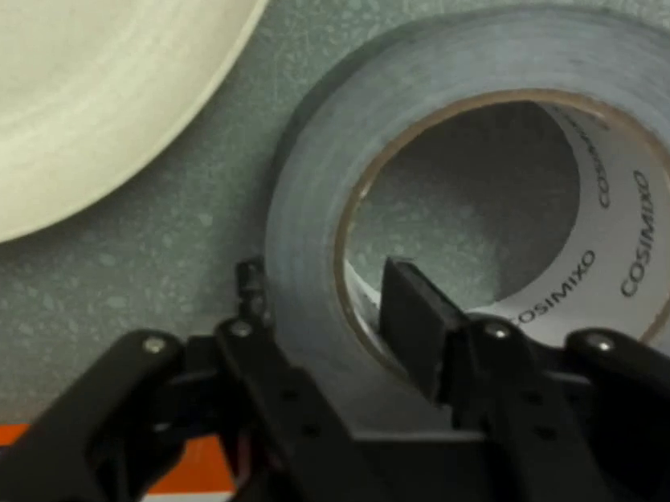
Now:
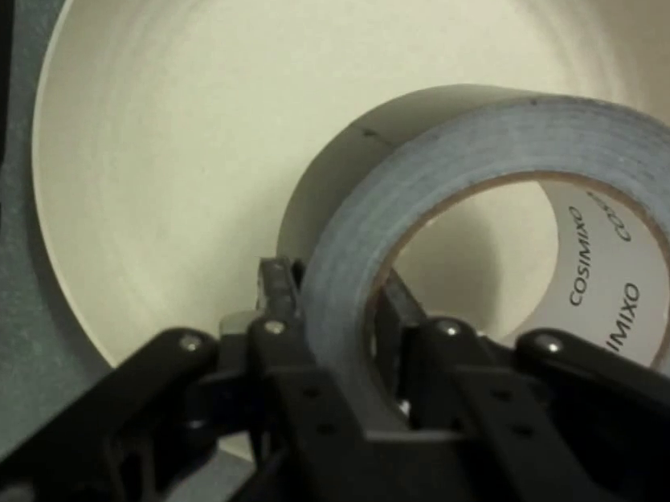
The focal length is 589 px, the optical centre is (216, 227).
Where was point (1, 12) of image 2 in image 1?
out of view
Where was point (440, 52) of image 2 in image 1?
out of view
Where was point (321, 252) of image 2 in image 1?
moved
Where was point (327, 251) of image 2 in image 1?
moved
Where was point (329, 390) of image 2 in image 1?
on the gripper
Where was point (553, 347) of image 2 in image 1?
on the gripper
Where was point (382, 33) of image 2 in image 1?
out of view
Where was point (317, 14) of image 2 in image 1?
out of view
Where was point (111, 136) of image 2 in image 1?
out of view
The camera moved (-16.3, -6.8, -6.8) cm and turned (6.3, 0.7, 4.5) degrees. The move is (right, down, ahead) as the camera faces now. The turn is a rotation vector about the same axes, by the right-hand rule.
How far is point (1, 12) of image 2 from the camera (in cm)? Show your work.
Same point in image 1: out of view, so can't triangulate
Estimated depth ≈ 23.3 cm
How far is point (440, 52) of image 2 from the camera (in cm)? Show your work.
Same point in image 1: out of view, so can't triangulate
Estimated depth ≈ 23.5 cm
